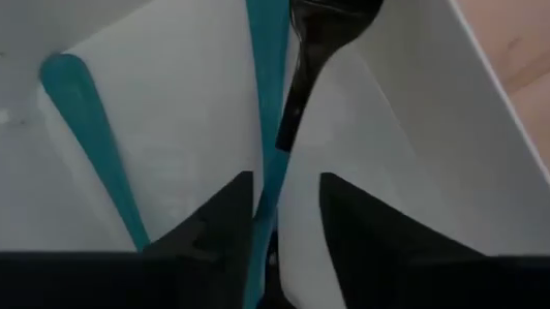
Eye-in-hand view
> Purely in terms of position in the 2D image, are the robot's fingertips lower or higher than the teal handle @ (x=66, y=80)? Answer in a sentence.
The robot's fingertips are lower in the 2D image.
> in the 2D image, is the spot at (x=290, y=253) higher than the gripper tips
No.
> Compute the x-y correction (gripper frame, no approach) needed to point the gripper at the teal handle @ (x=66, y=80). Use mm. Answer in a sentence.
To line the gripper up with the teal handle @ (x=66, y=80) in its own frame, it should move 86 millimetres to the left and 30 millimetres up.
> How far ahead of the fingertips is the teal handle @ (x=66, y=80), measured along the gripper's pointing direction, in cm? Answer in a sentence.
Counting only the direction the gripper points, the teal handle @ (x=66, y=80) is ahead of the jaw tips by 3.2 centimetres.
